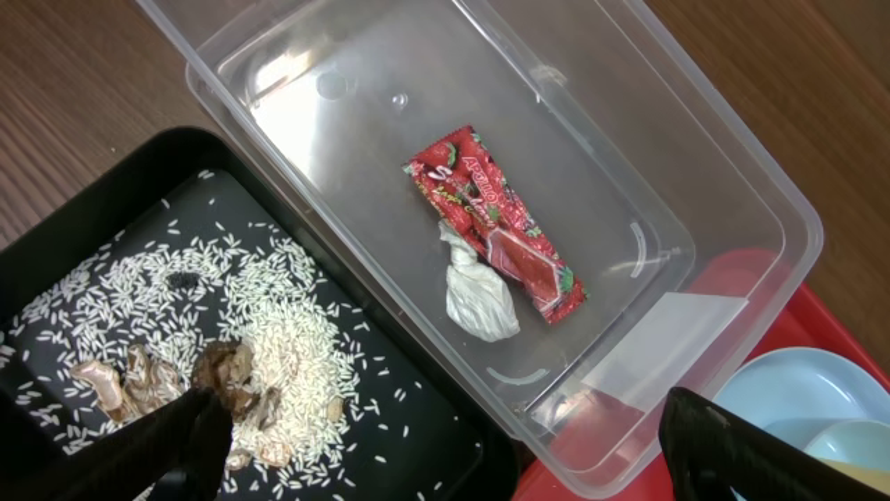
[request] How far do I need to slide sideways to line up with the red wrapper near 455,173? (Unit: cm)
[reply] 0.6 centimeters to the right.
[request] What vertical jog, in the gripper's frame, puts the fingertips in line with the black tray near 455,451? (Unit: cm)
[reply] 16.0 centimeters down.
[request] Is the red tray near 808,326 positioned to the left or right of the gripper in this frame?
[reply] Right.
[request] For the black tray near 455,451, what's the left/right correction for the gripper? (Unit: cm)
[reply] 0.6 centimeters to the right.
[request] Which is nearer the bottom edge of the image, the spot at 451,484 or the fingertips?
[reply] The spot at 451,484.
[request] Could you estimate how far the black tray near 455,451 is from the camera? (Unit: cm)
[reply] 27.7 centimeters.
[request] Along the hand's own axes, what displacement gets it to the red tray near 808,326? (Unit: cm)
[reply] 26.6 centimeters to the right, 12.1 centimeters down, 20.0 centimeters forward.
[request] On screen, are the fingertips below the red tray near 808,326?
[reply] Yes.
